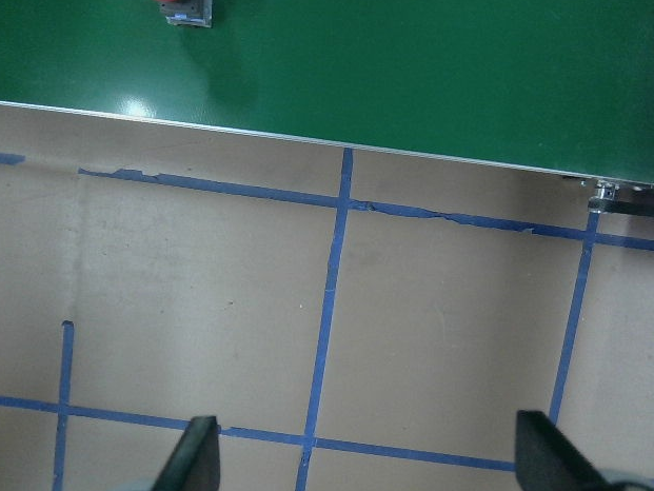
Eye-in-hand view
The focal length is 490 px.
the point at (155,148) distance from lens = 18 inches
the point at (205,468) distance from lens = 5 inches
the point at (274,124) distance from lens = 15 inches
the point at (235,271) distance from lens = 19 inches
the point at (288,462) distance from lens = 19 inches
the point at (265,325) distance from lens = 19 inches
